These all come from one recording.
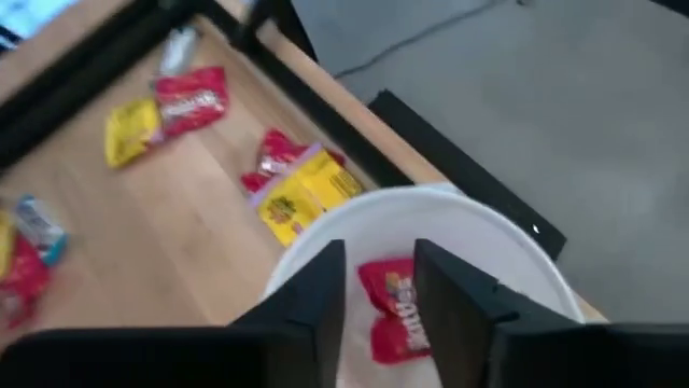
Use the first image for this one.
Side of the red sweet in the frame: left.
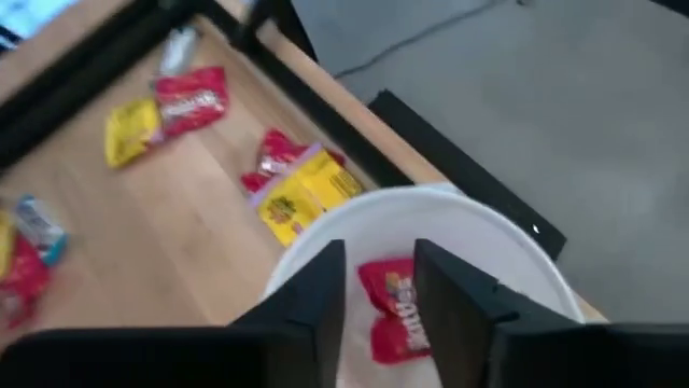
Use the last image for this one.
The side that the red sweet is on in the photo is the left.
